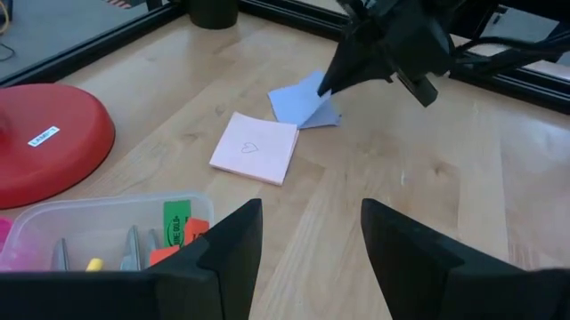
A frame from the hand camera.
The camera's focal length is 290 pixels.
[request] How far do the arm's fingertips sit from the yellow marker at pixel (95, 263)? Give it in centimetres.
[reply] 18.8 centimetres
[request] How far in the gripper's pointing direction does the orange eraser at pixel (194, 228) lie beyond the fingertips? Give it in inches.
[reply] 3.4 inches
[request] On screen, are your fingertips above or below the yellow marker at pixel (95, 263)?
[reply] Above
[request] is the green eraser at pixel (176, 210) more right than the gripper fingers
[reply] No
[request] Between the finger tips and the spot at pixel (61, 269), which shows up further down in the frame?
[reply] The spot at pixel (61, 269)
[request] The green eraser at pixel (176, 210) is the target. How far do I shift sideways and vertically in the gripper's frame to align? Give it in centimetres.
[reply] Left by 9.6 centimetres / down by 5.6 centimetres
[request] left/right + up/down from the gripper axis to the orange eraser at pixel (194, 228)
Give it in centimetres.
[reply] Left by 7.9 centimetres / down by 6.2 centimetres
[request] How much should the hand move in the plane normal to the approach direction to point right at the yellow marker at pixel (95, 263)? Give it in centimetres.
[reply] Left by 15.0 centimetres / down by 8.5 centimetres
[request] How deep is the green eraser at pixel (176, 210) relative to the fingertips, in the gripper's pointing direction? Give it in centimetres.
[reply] 10.1 centimetres
